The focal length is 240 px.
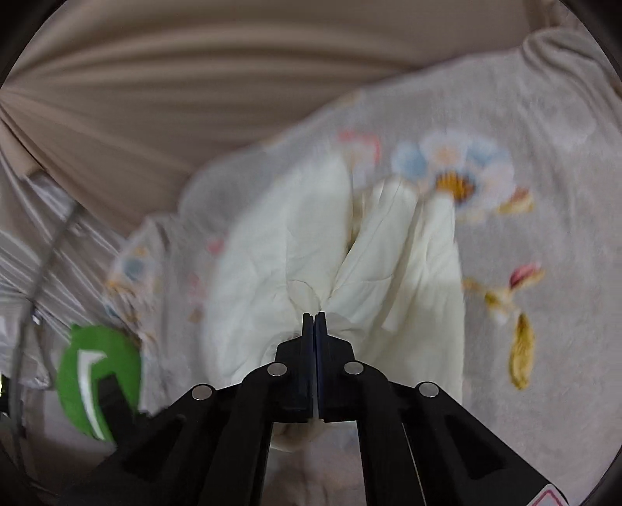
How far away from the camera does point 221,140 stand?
1.636 feet

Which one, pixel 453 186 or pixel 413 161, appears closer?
pixel 453 186

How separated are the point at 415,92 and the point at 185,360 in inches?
26.34

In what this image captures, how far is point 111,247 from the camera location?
628mm

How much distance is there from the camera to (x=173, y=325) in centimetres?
49.5

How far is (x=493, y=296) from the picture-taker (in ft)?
0.601

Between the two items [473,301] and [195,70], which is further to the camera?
[195,70]

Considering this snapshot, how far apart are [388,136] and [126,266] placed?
79.0cm

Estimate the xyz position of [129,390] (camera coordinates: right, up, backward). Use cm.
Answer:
(-47.0, -32.8, -41.6)

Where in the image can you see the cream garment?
(334, 269)

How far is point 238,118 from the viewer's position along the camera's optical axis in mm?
441

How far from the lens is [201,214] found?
1.826ft

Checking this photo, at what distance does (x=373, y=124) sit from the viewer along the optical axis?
1.114ft

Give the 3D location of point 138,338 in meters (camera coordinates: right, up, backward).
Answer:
(-0.502, -0.220, -0.539)

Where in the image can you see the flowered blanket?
(525, 164)

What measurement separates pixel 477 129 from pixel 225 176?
1.767 ft

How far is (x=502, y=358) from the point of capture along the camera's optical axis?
0.153 m

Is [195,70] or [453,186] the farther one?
[195,70]

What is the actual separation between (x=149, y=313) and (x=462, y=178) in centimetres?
77.7
